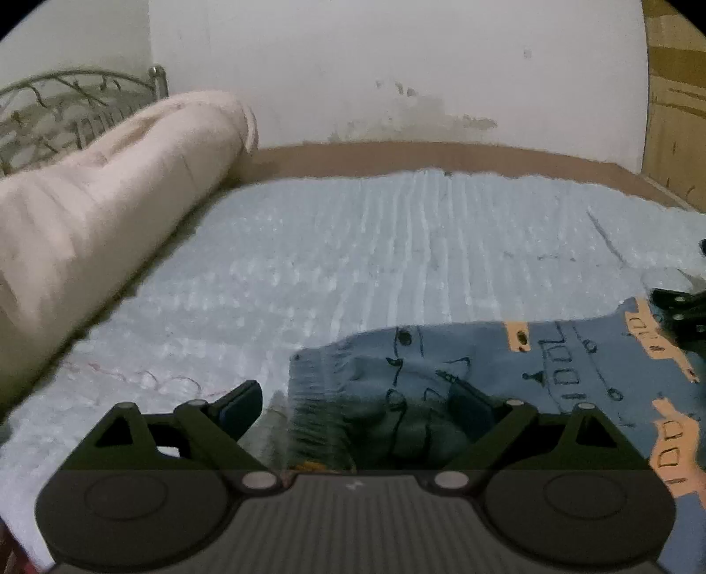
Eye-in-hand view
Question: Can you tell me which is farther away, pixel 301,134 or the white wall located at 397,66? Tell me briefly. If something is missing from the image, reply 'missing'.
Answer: Farther: pixel 301,134

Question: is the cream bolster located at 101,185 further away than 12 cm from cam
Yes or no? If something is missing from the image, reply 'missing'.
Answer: Yes.

